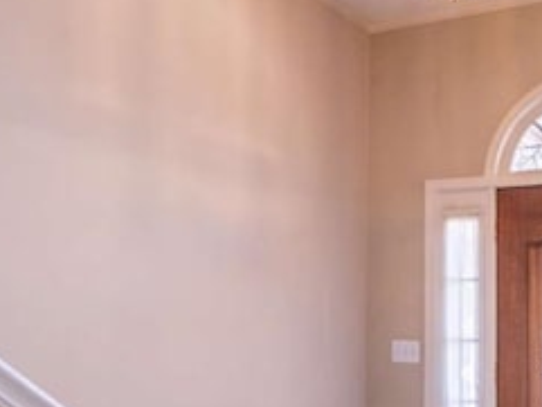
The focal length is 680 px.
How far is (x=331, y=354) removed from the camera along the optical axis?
3.73m

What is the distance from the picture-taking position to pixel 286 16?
3678 mm

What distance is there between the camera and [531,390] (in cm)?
333

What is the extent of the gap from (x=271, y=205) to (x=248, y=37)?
2.64 ft

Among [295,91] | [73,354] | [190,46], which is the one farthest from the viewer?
[295,91]

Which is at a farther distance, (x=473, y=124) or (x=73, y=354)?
(x=473, y=124)

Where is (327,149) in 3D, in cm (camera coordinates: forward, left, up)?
(386, -33, 29)

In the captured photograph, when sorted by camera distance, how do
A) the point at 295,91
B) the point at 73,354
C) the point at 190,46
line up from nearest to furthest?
the point at 73,354 → the point at 190,46 → the point at 295,91

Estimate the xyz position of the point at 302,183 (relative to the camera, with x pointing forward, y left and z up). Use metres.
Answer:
(3.66, -0.19, 0.10)

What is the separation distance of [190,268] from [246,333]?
46 cm

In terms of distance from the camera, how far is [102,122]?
2742 millimetres

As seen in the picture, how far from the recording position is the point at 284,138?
3577 mm

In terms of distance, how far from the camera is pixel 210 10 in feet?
10.6

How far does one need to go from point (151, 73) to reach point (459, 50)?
72.6 inches

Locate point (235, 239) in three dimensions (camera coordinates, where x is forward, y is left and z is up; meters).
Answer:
(3.24, 0.15, -0.18)

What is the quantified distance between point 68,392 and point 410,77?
262cm

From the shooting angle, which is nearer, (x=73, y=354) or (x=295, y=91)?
(x=73, y=354)

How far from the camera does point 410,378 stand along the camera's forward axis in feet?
12.4

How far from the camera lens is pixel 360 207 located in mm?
4067

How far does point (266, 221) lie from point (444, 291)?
111 centimetres

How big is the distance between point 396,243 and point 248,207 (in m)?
1.08

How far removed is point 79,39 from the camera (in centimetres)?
270

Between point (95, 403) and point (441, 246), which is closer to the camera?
point (95, 403)
